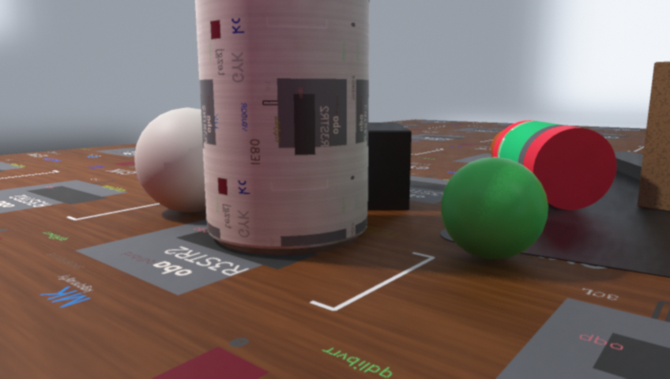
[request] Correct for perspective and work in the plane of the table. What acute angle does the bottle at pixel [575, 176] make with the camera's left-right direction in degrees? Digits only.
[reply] 90
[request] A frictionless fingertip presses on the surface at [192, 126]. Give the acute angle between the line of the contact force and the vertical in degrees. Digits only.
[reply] 47
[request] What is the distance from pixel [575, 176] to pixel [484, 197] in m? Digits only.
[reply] 0.12
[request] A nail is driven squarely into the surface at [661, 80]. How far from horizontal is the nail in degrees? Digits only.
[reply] 0
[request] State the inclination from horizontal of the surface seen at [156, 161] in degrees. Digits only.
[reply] 84
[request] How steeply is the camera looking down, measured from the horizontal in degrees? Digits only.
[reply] 11
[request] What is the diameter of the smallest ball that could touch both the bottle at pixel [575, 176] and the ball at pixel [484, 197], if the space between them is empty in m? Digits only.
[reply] 0.07
